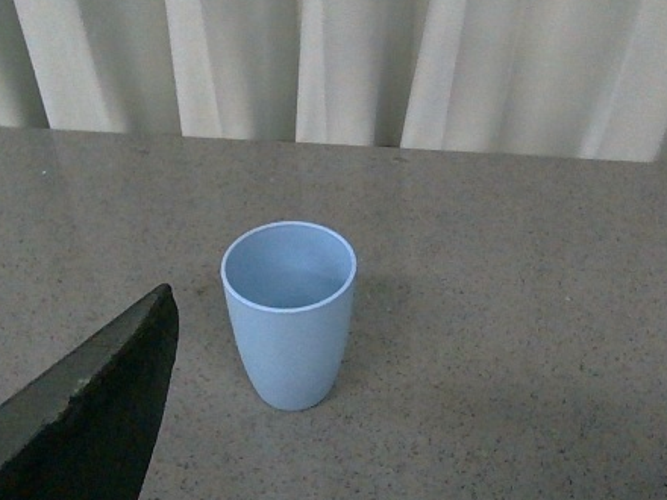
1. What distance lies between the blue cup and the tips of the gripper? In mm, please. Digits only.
308
